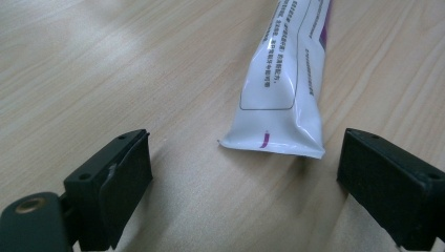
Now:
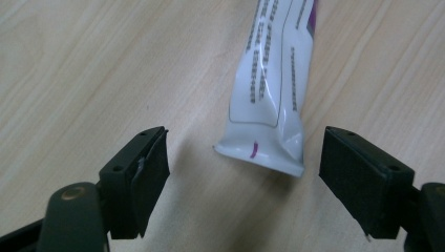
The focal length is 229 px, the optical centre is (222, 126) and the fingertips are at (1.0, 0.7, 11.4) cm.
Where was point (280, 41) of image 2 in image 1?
[296, 39]
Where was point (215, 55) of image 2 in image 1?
[229, 62]
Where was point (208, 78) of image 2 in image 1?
[219, 80]
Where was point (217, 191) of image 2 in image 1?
[216, 193]
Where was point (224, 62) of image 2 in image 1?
[237, 68]
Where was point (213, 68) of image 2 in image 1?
[226, 72]
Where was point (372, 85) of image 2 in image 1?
[386, 102]
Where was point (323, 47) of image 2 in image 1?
[334, 66]
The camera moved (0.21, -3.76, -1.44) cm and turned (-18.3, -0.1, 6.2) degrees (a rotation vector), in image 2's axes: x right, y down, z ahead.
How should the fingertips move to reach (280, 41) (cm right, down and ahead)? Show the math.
Match in image 1: (296, 39)
Lens distortion: small
Without the rotation = (296, 39) rotated by (18.3, 0.1, -6.2) degrees = (296, -70)
Disparity in y = -70 - 41 = -111 px
Pixels from centre = -70 - 126 = -196 px
Depth = (focal length · move down - pixels from centre · move ahead) / disparity = (229 · (-3.76) - (-196) · (-1.44)) / (-111) = (-861.04 - 282.24) / (-111) = -1143.28 / (-111) = 10.3 cm
Right of the camera = (x - centre x) · depth / focal length = (280 - 222) · 10.3 / 229 = 2.6 cm
Down from the camera = (y - centre y) · depth / focal length = (41 - 126) · 10.3 / 229 = -3.8 cm
From the fingertips = (right, down, depth) - fingertips = (2.6, -3.8, 10.3) - (1.0, 0.7, 11.4) = (1.6, -4.5, -1.1) cm
Between the fingers? no
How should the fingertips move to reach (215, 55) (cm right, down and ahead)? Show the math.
Match in image 1: (229, 62)
Lens distortion: small
Without the rotation = (229, 62) rotated by (18.3, 0.1, -6.2) degrees = (218, -28)
Disparity in y = -28 - 55 = -83 px
Pixels from centre = -28 - 126 = -154 px
Depth = (focal length · move down - pixels from centre · move ahead) / disparity = (229 · (-3.76) - (-154) · (-1.44)) / (-83) = (-861.04 - 221.76) / (-83) = -1082.8 / (-83) = 13.0 cm
Right of the camera = (x - centre x) · depth / focal length = (215 - 222) · 13.0 / 229 = -0.4 cm
Down from the camera = (y - centre y) · depth / focal length = (55 - 126) · 13.0 / 229 = -4.0 cm
From the fingertips = (right, down, depth) - fingertips = (-0.4, -4.0, 13.0) - (1.0, 0.7, 11.4) = (-1.4, -4.7, 1.6) cm
Between the fingers? no
